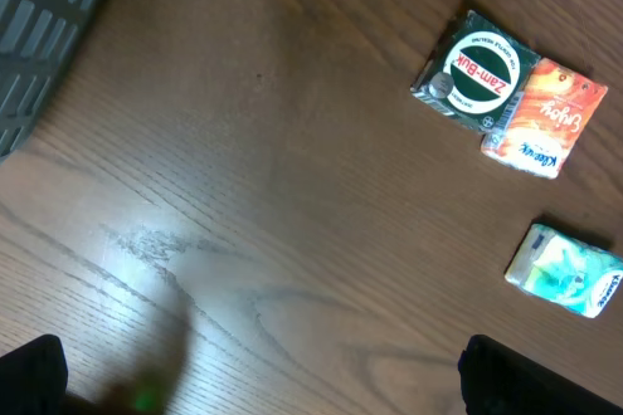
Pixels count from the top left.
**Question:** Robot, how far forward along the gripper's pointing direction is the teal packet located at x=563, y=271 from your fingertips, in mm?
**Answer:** roughly 196 mm

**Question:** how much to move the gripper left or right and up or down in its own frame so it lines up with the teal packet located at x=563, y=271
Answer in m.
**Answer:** 0.238 m right, 0.106 m down

